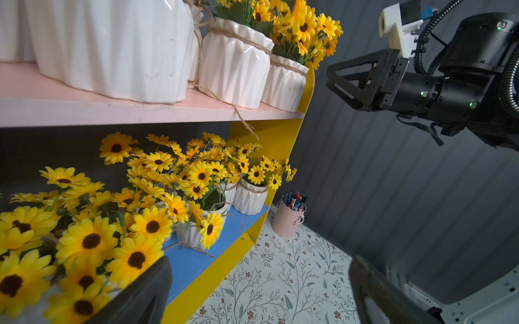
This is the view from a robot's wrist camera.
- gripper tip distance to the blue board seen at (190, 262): 11.0 in
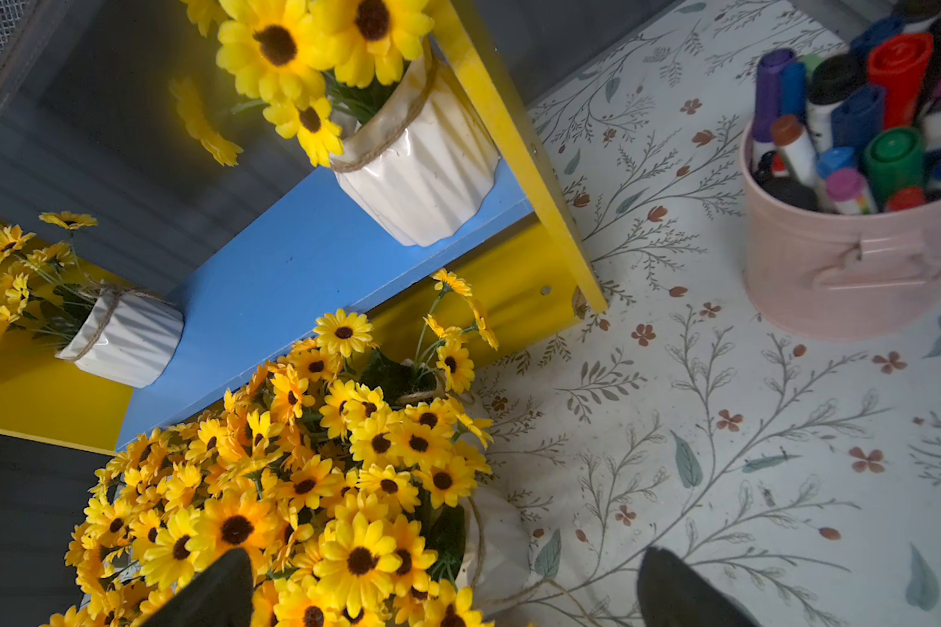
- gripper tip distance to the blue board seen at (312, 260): 12.1 in
